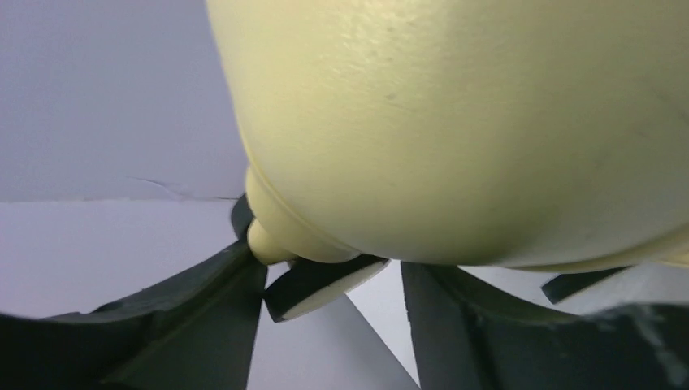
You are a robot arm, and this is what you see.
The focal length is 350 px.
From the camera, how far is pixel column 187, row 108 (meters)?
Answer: 0.470 m.
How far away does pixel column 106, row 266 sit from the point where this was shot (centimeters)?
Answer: 38.0 cm.
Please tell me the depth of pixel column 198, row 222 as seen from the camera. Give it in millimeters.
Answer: 498 mm.
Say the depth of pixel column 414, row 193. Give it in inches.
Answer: 2.7 in.
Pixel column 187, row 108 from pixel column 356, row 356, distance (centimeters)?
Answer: 38.0 cm.
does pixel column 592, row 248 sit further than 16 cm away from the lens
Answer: No.
